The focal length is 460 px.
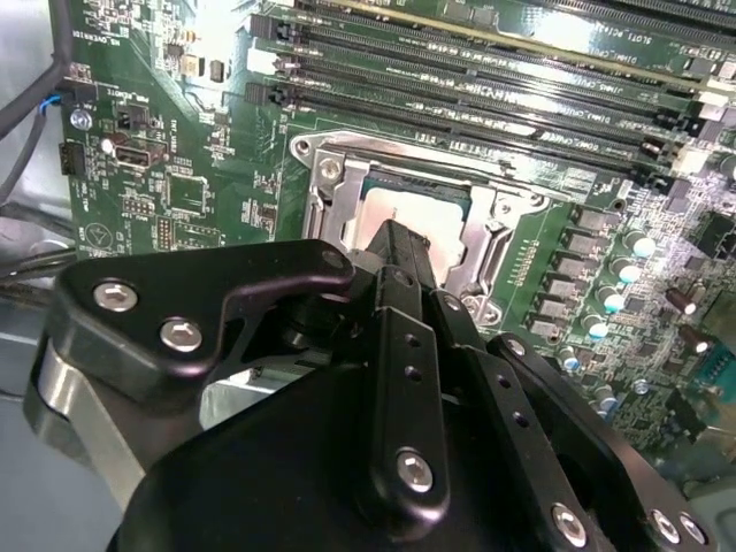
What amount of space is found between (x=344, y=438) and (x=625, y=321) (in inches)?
7.03

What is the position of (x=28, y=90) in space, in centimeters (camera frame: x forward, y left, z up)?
(14.8, 11.1, 6.0)

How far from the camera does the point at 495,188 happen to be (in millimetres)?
178

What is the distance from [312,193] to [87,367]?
0.404 feet

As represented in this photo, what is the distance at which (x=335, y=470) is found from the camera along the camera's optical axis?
6.7cm

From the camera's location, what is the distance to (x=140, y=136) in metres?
0.180

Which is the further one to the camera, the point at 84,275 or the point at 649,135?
the point at 649,135

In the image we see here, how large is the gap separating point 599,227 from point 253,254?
0.141 meters

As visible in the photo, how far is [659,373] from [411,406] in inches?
7.74

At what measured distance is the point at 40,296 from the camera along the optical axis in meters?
0.239

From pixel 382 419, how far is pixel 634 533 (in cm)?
5.0

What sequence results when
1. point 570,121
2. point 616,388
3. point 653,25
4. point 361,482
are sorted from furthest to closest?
point 616,388
point 570,121
point 653,25
point 361,482

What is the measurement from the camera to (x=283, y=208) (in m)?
0.191

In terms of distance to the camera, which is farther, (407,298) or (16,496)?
(16,496)

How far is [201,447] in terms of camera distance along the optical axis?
2.40 inches

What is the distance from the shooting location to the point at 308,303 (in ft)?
0.350

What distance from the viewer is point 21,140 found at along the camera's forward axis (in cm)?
19.9

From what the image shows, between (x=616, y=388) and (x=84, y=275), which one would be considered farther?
(x=616, y=388)

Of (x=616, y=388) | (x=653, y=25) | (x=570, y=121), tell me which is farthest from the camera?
(x=616, y=388)

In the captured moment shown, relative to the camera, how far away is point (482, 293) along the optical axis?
7.80 inches

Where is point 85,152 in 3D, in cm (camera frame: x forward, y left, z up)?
(18.6, 11.6, 5.0)

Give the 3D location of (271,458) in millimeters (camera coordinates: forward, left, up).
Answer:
(64, 13, -26)

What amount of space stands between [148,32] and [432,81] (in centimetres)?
10.4
